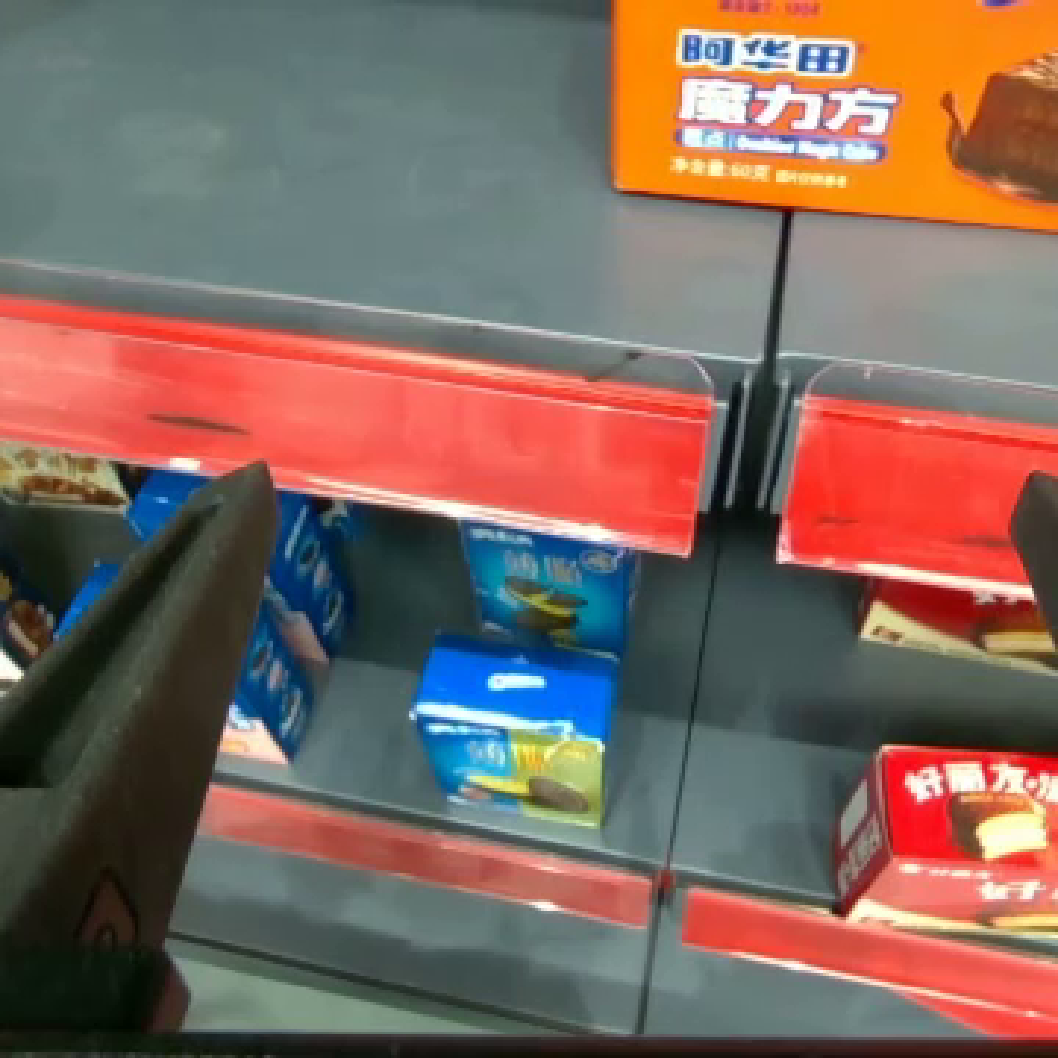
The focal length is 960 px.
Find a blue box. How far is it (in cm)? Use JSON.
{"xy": [512, 709], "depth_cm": 47.8}
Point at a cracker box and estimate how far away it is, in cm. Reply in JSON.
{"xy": [983, 836], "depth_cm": 45.2}
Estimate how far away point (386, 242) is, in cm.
24.1
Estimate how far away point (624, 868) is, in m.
0.560
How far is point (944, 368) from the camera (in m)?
0.210
